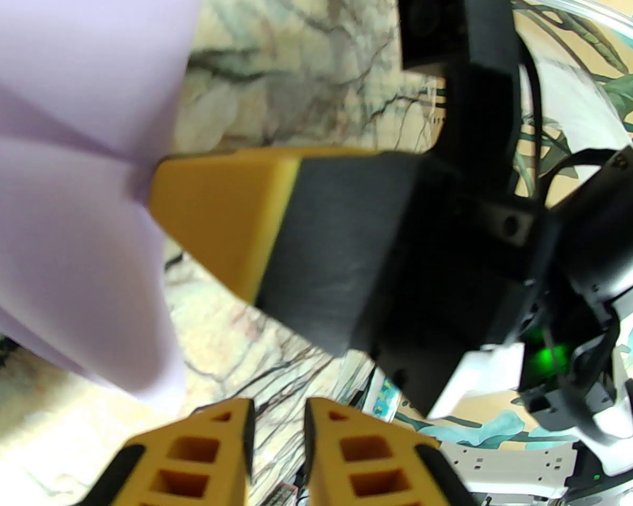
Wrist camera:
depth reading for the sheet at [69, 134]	6.2 centimetres
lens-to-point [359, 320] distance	9.6 centimetres
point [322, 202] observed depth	8.0 centimetres
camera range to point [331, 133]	18.8 centimetres
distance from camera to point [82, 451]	8.3 centimetres
